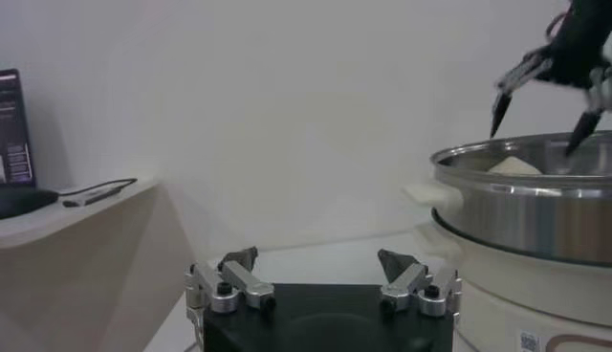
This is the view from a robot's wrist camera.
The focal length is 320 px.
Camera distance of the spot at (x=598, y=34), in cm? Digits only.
34

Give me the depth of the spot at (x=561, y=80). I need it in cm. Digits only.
37

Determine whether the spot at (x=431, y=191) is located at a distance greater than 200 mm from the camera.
yep

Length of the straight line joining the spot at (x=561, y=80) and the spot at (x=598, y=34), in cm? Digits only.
5

